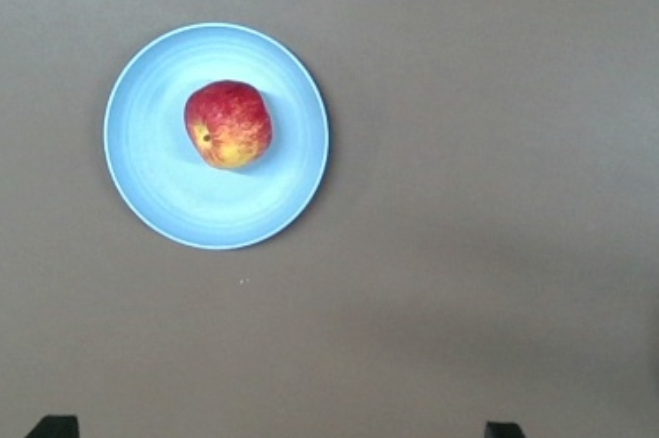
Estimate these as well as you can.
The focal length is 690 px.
1. Based on the image, is the red apple less than 2 in across? Write 1 for yes and 0 for no.
0
2. hey, quick one: which side does the red apple need to scoot toward to be centred horizontally in the picture?
Right.
